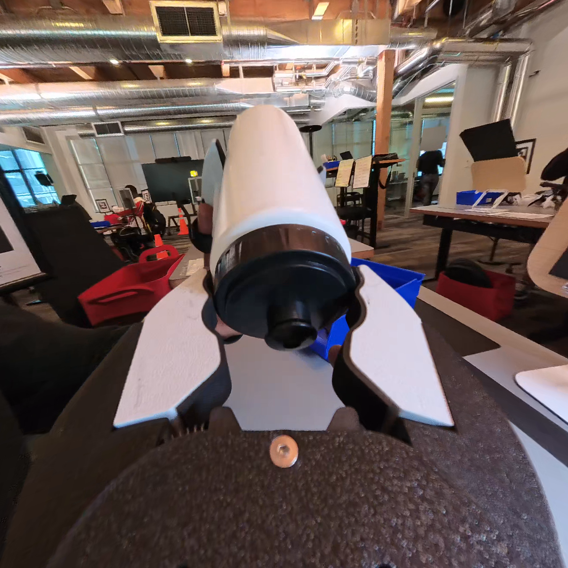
Query: When you look at this picture and think about how far things are from the camera, which would you say is nearer, the black cap @ (284, 299) or point (183, 350)? Tell me briefly.
Result: Point (183, 350) is the nearer one.
Query: How far would I have to move to get from point (268, 243) to point (519, 165) in a straight line (cm)? Roughly is fine. Tell me briefly.
Result: Around 214 centimetres, point to point.
Query: is point (519, 165) further away than 63 centimetres from cam
(Y/N)
Result: Y
Query: Tell me the distance from the camera to point (60, 57). Give it in cm. Roughly is fine. Tell me briefly.
Result: I'd say 269 centimetres.
